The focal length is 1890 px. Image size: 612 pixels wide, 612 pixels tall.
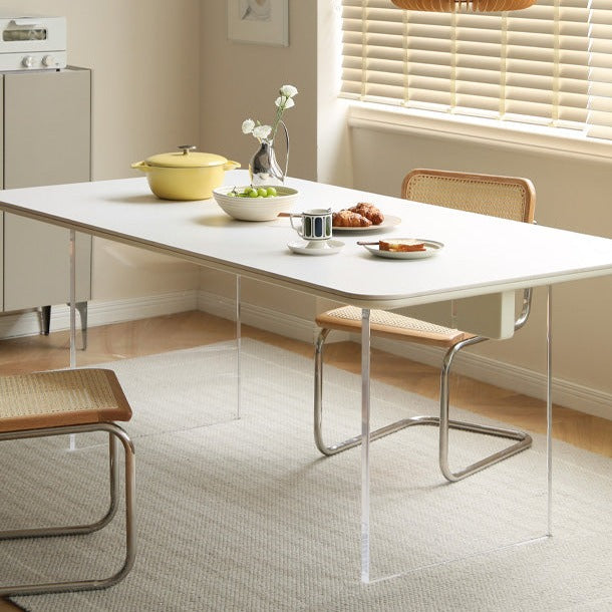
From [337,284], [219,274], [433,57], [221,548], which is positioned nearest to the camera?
[337,284]

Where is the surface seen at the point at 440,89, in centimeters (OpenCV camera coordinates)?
(49, -79, 693)

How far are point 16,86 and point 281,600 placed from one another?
3.19 m

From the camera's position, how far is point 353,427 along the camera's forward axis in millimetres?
5923

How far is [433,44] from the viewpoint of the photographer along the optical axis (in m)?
6.92

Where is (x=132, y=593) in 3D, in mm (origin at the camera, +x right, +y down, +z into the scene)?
(-380, 631, 4154)

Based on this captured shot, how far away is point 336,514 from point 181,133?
368cm

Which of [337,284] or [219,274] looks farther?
[219,274]

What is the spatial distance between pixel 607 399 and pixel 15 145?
2335 millimetres

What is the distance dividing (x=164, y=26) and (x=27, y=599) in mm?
4306

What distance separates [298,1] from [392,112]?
0.61 meters

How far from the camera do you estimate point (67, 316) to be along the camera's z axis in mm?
7856

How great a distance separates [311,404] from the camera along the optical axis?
248 inches

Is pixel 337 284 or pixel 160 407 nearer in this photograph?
pixel 337 284

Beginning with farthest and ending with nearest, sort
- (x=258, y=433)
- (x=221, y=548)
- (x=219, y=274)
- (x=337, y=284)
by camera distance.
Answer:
(x=219, y=274) > (x=258, y=433) > (x=221, y=548) > (x=337, y=284)

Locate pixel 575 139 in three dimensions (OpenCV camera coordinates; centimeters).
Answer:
(87, -54, 610)

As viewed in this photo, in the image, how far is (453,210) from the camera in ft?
16.9

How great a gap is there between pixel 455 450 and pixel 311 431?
0.50m

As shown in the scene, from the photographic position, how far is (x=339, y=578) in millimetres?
4269

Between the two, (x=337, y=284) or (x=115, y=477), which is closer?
(x=337, y=284)

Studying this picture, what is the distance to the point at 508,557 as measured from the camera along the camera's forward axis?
14.7ft

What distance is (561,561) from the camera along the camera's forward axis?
444 cm

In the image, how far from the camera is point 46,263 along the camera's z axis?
717 centimetres
